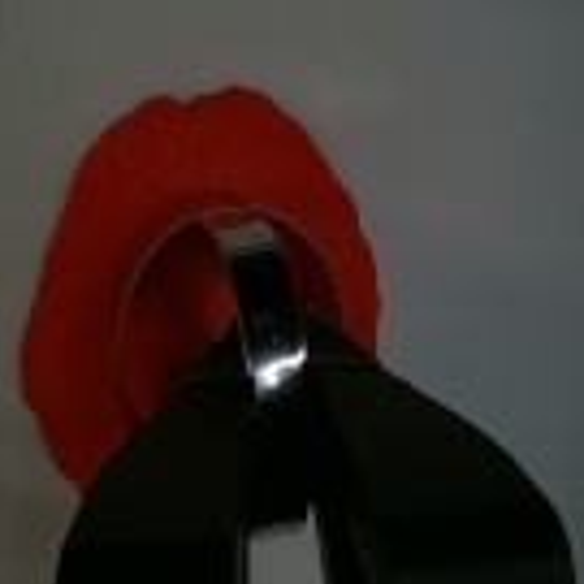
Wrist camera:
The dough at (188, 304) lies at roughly 0.196 m from the camera.
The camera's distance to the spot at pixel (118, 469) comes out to 0.087 m.
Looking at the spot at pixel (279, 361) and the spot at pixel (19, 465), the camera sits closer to the spot at pixel (279, 361).
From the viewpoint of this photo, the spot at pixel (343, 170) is 0.207 m away.
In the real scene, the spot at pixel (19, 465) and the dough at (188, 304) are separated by 0.060 m, point to point.
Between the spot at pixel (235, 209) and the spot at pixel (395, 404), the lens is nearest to the spot at pixel (395, 404).
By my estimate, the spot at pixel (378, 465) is 0.087 m from the camera.
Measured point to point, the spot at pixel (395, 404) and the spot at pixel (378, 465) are 0.016 m apart.
